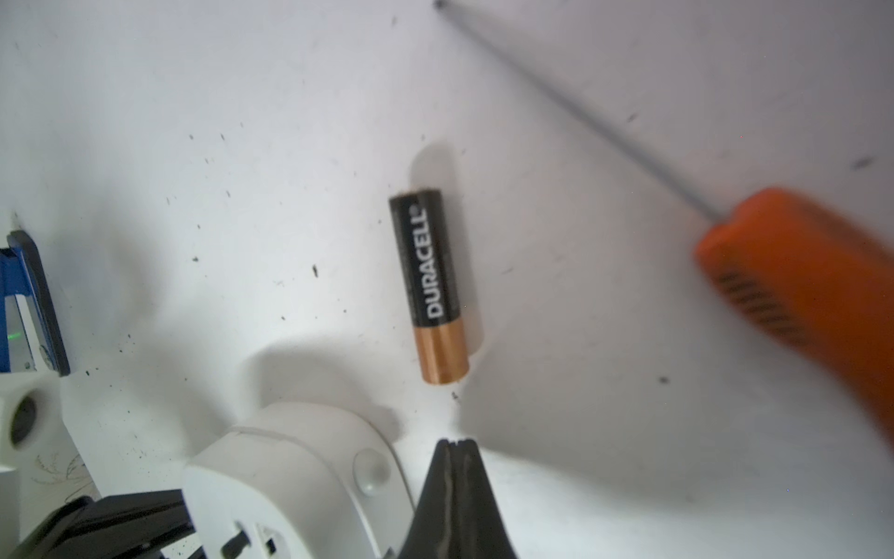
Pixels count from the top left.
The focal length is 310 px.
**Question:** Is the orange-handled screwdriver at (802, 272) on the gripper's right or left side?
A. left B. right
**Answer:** B. right

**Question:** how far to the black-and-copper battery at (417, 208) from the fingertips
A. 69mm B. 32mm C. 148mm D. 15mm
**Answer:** A. 69mm

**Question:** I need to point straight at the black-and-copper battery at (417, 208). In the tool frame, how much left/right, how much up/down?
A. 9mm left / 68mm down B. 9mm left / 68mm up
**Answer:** B. 9mm left / 68mm up

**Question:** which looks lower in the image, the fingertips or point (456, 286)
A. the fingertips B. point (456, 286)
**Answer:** A. the fingertips

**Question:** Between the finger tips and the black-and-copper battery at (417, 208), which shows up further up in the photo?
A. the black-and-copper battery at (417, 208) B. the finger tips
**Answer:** A. the black-and-copper battery at (417, 208)

